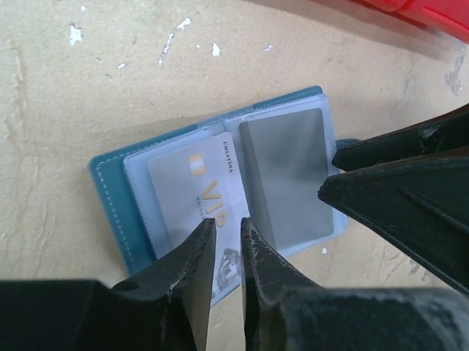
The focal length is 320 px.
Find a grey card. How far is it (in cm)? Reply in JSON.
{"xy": [284, 146], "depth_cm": 19.4}
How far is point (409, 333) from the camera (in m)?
0.03
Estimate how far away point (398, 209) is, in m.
0.14
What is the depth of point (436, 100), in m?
0.31
